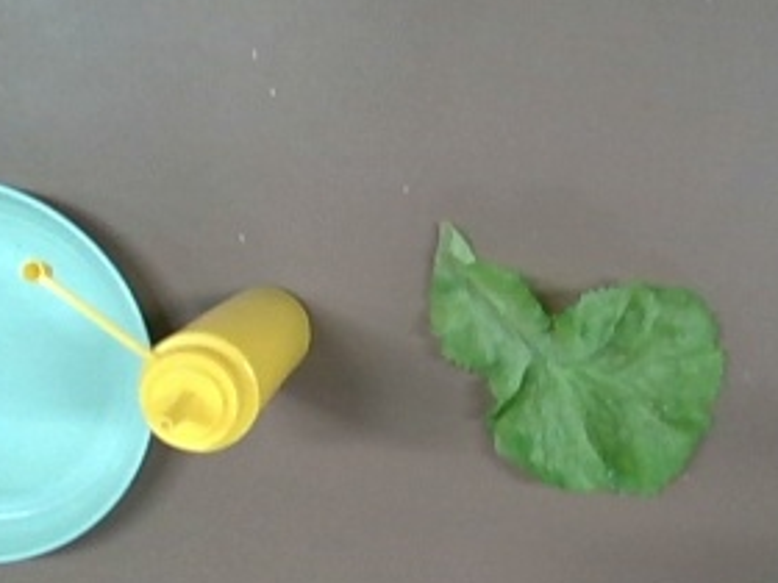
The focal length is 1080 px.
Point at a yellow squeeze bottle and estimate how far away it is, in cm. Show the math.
Position in the image: (209, 378)
Endpoints: (187, 327), (263, 403)
Size in pixels = sqrt((263 - 187)^2 + (403 - 327)^2) = 107 px
True size: about 4.2 cm
Depth = focal length * true size / size in pixels = 1080 * 4.2 / 107 = 42.4 cm
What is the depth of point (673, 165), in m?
0.53
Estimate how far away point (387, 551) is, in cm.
57.7
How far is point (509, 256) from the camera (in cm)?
54.2
